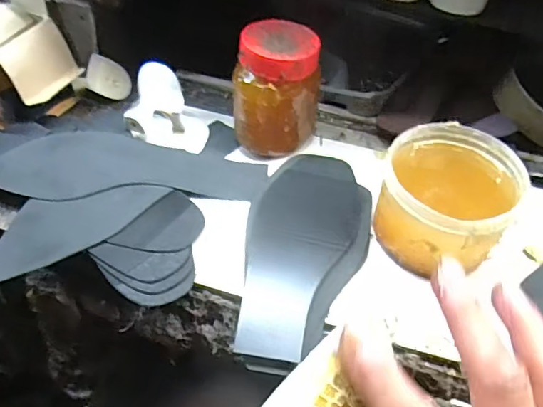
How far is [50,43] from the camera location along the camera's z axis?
48.3cm

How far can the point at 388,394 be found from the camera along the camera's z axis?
0.650ft

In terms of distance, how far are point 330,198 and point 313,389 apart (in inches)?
9.42

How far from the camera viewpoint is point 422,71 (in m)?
0.56

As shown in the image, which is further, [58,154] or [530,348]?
[58,154]

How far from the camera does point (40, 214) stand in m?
0.41

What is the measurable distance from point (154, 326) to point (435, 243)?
0.24 metres

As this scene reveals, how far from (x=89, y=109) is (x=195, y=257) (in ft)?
0.79

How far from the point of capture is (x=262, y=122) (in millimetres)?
442

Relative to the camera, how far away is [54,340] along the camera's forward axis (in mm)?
474

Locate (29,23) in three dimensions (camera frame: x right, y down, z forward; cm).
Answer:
(-23.9, -17.8, 47.8)

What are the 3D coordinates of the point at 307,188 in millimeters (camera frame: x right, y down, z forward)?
(33, -13, 441)

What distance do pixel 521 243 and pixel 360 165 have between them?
0.511 ft

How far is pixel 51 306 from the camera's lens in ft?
1.49

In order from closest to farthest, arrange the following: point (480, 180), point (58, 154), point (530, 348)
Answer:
point (530, 348) → point (480, 180) → point (58, 154)

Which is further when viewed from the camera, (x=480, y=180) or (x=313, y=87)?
(x=313, y=87)

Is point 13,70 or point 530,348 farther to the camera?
point 13,70

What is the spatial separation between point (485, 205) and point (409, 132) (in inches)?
3.31

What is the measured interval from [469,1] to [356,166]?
0.19 metres

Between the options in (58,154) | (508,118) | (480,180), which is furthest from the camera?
(508,118)

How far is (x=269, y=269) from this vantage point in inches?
15.09

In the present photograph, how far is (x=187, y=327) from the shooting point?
407 millimetres

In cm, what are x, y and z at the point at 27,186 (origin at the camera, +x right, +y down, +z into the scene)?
(-21.2, -1.5, 42.0)
